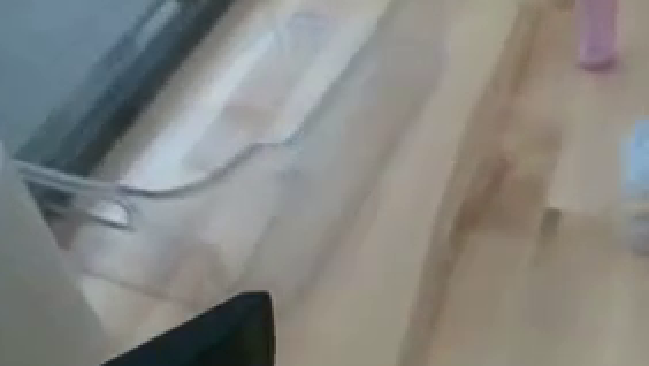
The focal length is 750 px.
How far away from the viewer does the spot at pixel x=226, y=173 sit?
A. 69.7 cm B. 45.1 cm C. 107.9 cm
B
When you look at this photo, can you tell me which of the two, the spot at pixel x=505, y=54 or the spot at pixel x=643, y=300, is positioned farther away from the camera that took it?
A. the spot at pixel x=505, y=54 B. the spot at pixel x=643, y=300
A
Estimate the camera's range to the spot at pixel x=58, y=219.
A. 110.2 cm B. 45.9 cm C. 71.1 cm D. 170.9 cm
B
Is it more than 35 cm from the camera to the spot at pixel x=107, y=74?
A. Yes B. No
A
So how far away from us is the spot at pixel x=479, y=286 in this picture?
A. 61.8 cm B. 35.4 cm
B
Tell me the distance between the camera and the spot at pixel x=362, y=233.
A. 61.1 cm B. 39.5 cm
B
